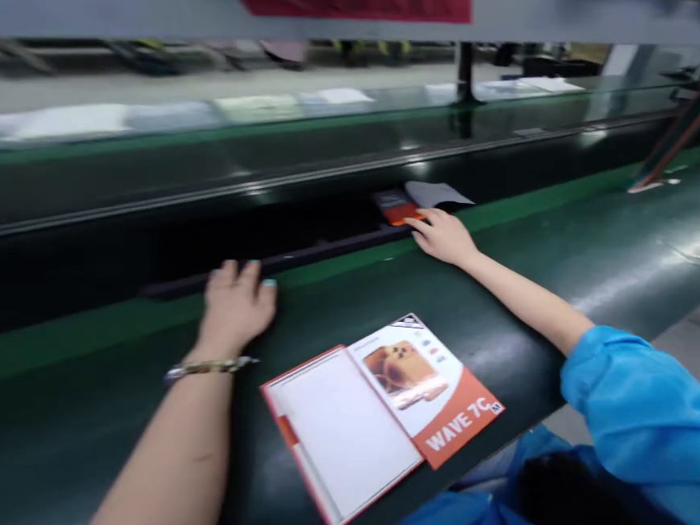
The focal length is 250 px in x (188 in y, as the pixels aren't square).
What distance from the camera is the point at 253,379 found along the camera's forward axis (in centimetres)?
43.2

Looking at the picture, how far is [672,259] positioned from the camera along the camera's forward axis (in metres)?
0.268

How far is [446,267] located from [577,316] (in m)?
0.234

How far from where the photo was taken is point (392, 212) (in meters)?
0.560

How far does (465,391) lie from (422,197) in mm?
492

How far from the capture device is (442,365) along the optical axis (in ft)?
0.918

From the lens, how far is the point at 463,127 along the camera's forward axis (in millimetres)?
1038

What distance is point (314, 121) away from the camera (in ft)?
3.774

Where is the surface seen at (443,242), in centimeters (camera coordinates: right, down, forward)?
(14.3, -4.6, 41.5)

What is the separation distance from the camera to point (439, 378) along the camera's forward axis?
0.890 ft

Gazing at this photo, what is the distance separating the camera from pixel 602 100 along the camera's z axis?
2.586 metres

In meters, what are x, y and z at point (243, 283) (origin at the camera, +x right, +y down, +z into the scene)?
(-0.138, 0.042, 0.496)

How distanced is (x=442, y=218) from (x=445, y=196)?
0.536 ft

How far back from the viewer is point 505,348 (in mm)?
299

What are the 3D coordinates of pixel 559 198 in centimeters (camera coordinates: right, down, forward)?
(45.7, -21.2, 45.8)
